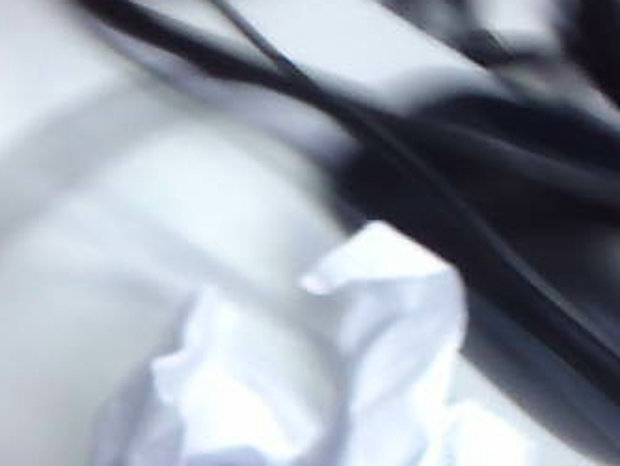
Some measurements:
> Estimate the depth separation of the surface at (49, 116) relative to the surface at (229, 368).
2.8 centimetres.
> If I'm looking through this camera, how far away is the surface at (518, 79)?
26.7 centimetres.
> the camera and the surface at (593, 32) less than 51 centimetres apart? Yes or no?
Yes.
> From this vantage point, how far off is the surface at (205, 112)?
19.7 centimetres.
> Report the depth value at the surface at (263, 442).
14.6 centimetres.
